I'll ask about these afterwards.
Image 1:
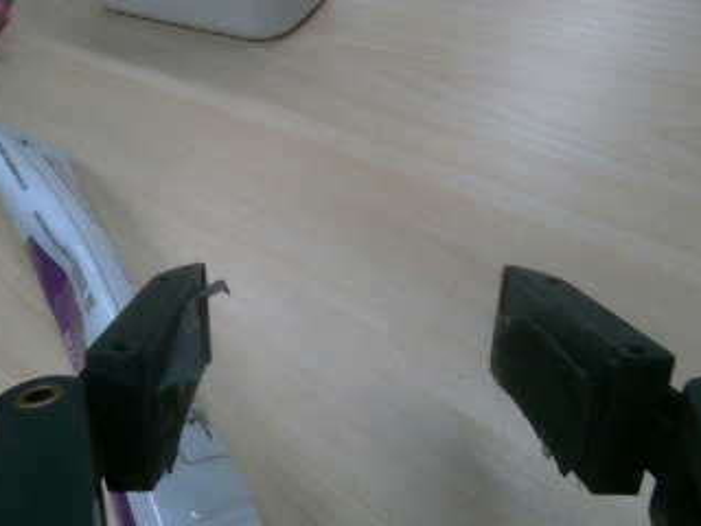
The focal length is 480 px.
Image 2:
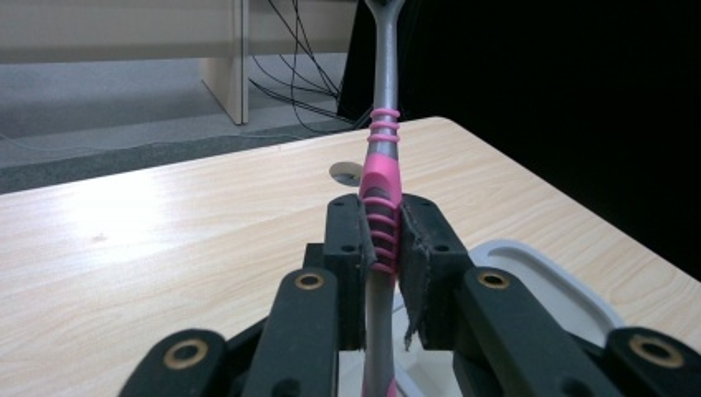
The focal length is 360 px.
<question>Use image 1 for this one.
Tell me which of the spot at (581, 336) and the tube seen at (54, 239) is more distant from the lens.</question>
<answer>the tube seen at (54, 239)</answer>
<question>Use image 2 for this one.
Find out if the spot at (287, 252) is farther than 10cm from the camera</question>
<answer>yep</answer>
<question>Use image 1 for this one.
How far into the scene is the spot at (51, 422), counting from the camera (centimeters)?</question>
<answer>approximately 5.4cm</answer>
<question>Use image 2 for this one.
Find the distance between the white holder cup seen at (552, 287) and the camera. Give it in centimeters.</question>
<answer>approximately 18.8cm</answer>
